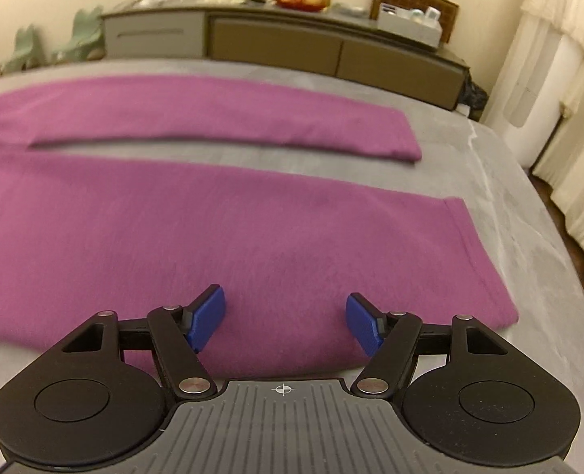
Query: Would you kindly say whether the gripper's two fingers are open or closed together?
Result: Open, with a gap between them
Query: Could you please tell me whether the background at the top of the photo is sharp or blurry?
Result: The background at the top of the photo looks blurry.
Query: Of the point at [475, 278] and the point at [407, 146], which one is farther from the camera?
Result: point at [407, 146]
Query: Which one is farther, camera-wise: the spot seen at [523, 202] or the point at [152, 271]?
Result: spot seen at [523, 202]
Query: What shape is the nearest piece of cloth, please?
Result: Roughly rectangular
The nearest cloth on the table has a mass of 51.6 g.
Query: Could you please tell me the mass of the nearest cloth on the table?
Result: The nearest cloth has a mass of 51.6 g.
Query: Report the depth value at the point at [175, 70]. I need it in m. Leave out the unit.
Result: 0.35
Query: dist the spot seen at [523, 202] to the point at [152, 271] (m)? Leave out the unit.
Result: 0.36
